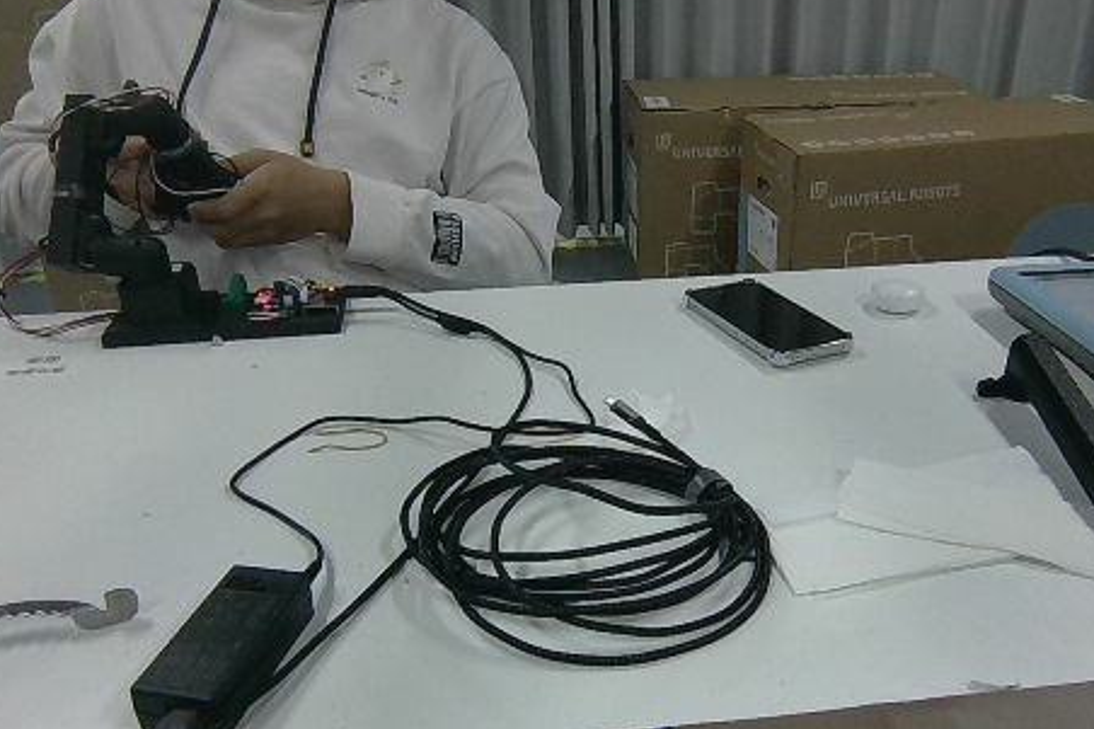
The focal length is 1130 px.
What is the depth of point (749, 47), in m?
3.182
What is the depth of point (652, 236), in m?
2.967
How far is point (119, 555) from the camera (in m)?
0.684
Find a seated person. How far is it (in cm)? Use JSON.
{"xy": [279, 127], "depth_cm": 122.5}
